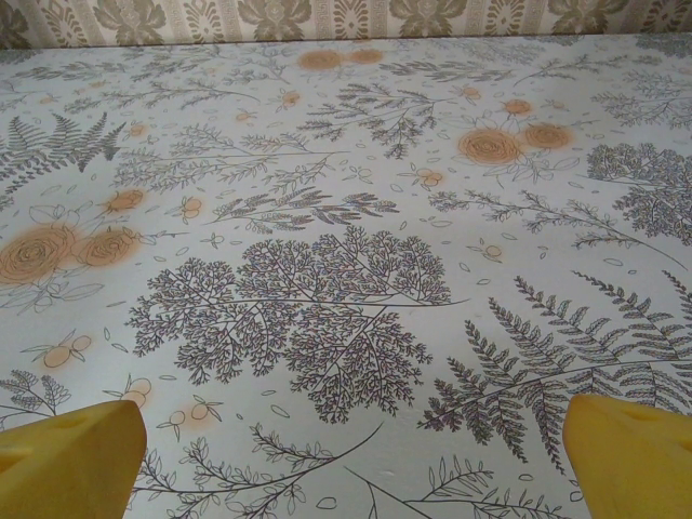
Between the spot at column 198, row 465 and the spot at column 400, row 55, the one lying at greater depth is the spot at column 400, row 55.
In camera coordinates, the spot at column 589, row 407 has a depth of 85 millimetres.
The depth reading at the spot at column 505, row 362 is 180 millimetres.
